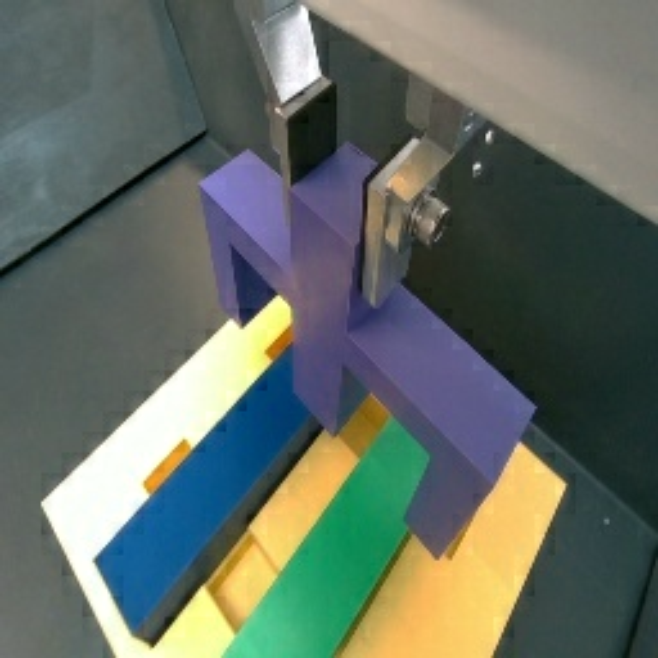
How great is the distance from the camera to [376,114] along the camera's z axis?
32.0 centimetres

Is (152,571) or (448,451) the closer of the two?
(448,451)

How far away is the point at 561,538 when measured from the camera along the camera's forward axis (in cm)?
28.9

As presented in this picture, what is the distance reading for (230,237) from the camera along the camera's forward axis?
0.189 metres

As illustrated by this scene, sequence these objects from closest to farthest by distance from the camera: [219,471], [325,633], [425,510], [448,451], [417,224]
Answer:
1. [417,224]
2. [448,451]
3. [425,510]
4. [325,633]
5. [219,471]

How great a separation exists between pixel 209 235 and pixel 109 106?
329mm

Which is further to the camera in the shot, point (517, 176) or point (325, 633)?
point (517, 176)

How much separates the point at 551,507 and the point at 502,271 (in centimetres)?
13.2

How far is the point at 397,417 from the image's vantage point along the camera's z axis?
152 millimetres

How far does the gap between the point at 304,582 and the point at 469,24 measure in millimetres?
191

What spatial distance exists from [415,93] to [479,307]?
24.4 cm

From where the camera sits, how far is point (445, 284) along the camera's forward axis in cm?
34.7

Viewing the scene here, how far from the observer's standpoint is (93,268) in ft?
1.298

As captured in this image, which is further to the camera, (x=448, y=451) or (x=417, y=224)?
(x=448, y=451)

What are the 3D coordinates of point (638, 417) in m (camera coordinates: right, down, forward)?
(0.219, 0.046, 0.275)

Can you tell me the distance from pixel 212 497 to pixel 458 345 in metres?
0.144

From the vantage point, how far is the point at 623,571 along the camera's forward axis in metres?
0.279

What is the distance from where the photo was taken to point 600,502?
301 millimetres

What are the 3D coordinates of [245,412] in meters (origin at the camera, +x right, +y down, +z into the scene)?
(-0.046, 0.038, 0.240)

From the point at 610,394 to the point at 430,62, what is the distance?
0.288 m

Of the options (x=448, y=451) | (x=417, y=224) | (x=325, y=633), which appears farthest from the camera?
(x=325, y=633)

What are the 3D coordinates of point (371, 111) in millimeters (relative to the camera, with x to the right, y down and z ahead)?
(40, -131, 322)

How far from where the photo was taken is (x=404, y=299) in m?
0.160
